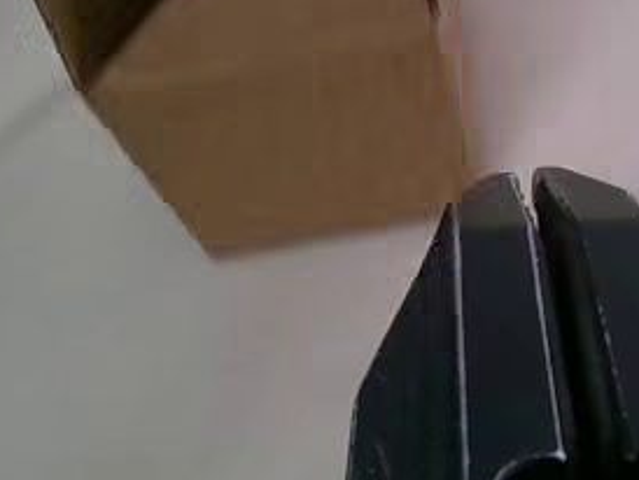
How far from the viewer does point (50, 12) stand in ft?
0.527

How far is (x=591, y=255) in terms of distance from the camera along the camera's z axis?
70 mm

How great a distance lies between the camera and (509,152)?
0.208m

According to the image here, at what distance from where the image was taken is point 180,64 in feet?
0.553

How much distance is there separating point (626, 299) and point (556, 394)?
0.033 feet

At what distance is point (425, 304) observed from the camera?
0.071 m

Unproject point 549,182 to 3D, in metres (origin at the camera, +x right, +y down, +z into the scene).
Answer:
(0.022, -0.005, 0.083)

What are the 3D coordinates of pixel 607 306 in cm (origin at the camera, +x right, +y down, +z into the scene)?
(2.1, 0.5, 6.6)

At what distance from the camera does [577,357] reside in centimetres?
6.7

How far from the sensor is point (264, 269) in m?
0.220

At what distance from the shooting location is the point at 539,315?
6.7cm

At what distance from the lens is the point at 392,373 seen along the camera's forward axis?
67 mm

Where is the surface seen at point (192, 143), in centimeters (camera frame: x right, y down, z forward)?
(-2.5, -1.9, 18.5)

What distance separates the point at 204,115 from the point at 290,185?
2.7 cm
